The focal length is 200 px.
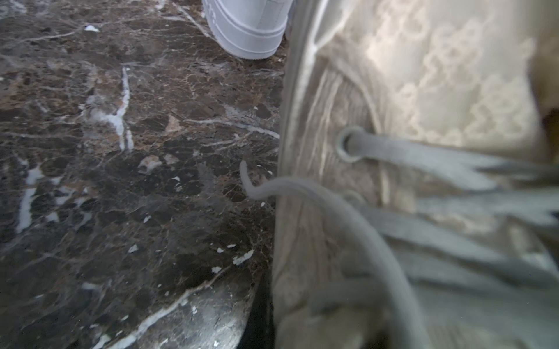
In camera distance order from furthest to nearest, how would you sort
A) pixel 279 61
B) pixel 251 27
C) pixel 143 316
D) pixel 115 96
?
1. pixel 279 61
2. pixel 251 27
3. pixel 115 96
4. pixel 143 316

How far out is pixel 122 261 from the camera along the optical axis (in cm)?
13.5

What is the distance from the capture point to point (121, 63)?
16.5 cm

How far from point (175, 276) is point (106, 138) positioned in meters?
0.11

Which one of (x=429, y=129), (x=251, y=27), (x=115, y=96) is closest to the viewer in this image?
(x=429, y=129)

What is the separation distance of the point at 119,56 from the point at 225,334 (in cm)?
22.5

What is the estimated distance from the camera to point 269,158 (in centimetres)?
18.9

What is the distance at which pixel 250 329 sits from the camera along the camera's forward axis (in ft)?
0.21

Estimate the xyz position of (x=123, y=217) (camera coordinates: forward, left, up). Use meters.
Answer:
(0.141, 0.109, -0.032)

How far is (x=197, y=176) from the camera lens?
0.538 ft

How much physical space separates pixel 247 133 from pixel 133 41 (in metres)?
0.12

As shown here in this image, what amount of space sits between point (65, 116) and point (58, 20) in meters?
0.08

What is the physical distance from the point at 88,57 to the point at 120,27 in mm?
38

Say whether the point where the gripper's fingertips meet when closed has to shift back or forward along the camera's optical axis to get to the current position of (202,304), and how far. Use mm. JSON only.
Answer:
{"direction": "forward", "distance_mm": 48}

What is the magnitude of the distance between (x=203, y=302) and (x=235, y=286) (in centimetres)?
2.5

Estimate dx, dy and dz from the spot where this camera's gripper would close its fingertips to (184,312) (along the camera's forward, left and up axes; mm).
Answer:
(44, 64, -45)

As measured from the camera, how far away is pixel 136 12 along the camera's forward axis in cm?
18.0

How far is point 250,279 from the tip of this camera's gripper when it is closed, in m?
0.07

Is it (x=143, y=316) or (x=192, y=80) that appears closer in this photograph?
(x=143, y=316)

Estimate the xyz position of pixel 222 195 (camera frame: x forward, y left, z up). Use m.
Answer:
(0.167, 0.044, -0.021)

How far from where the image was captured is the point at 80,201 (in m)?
0.14

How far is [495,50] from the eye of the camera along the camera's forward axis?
5.0 cm

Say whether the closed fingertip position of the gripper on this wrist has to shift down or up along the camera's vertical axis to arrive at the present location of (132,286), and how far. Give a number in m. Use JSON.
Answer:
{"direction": "down", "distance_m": 0.024}

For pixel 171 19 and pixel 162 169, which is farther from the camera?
pixel 171 19

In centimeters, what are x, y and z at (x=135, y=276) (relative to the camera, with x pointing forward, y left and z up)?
(13.5, 9.6, -6.9)

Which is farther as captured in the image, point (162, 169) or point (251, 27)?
point (251, 27)

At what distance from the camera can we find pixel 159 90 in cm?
17.0
